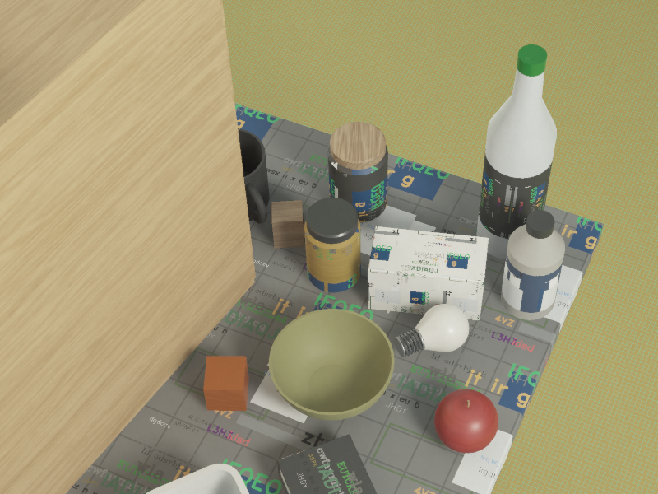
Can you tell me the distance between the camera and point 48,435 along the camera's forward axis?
127.7 cm

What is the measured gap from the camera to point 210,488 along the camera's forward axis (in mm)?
1326

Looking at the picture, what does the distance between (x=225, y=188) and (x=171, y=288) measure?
0.120 meters

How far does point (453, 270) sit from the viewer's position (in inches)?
56.49

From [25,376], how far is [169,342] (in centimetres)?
24.3

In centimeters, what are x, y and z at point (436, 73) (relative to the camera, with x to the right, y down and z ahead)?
(22.7, -36.6, 270.9)

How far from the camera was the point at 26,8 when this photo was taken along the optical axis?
1.077 m

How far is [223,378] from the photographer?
4.581 ft

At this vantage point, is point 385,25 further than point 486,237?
Yes

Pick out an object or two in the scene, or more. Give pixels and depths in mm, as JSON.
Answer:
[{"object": "block", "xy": [226, 383], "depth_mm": 1392}, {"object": "bulb", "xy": [435, 332], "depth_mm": 1424}]

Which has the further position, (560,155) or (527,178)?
(560,155)

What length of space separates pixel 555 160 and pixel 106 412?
4.659 ft

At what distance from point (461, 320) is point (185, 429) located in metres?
0.327

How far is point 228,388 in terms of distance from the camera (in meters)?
1.388

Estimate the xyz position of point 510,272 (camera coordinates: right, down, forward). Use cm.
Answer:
(20.4, 2.9, 143.9)

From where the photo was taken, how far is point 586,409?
7.234 feet

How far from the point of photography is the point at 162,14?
3.645 ft

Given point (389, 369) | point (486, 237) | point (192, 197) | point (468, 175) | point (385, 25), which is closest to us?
point (192, 197)
